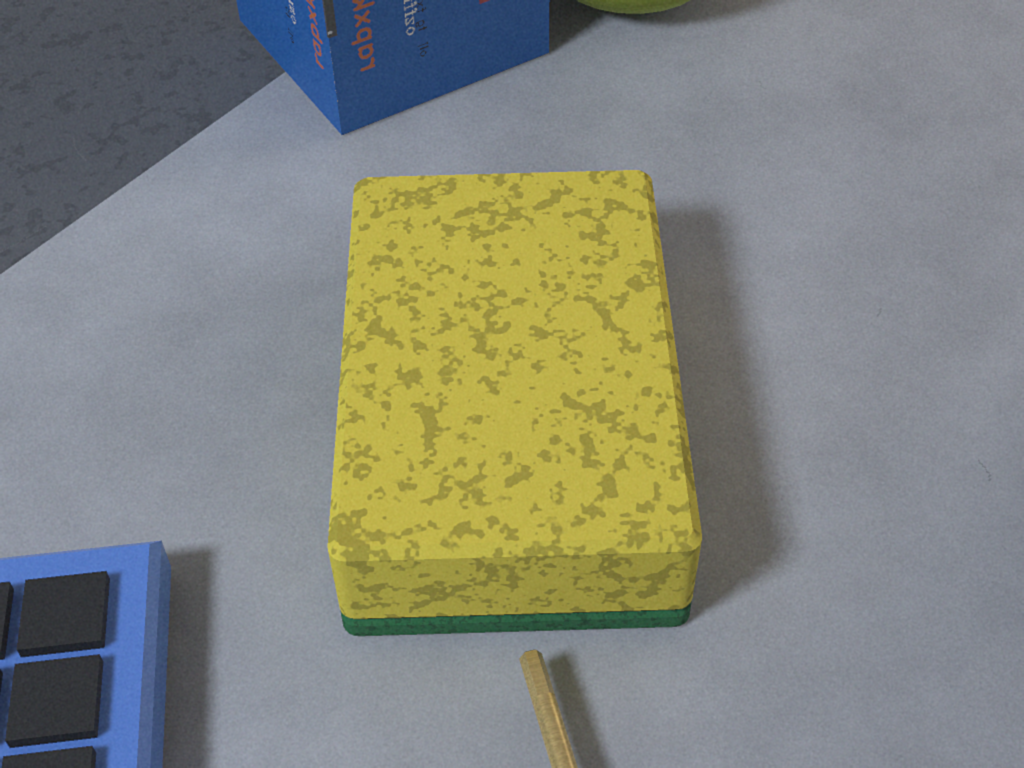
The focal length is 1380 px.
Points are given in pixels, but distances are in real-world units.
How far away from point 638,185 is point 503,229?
3.5cm

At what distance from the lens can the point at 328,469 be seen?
31.3 cm

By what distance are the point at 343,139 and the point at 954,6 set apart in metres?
0.195

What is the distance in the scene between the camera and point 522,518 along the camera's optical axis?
0.873ft

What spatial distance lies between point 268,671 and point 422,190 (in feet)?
0.390

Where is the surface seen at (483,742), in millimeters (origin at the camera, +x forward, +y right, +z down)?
(269, -6, 70)

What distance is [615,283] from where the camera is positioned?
30.7 centimetres

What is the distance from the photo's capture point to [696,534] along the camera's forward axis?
26.4cm

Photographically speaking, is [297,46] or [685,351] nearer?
[685,351]

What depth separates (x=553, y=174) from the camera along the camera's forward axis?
332 mm

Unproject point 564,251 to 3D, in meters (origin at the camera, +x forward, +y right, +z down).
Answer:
(0.314, 0.012, -0.030)

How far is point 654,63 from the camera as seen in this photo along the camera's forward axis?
0.411m

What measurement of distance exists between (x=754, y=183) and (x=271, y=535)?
0.165m

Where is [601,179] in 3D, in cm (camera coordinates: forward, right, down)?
(33.0, 2.1, -4.9)

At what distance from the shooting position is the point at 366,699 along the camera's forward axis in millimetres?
275

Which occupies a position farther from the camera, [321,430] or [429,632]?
[321,430]

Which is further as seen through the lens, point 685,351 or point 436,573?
point 685,351

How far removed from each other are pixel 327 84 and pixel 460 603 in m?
0.171

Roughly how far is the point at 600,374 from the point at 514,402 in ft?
0.064

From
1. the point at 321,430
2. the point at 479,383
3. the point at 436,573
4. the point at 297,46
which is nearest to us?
the point at 436,573

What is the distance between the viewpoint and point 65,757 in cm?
25.0

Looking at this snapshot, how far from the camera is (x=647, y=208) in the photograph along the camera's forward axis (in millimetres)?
323

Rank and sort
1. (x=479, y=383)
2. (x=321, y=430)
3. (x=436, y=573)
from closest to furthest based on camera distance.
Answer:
1. (x=436, y=573)
2. (x=479, y=383)
3. (x=321, y=430)
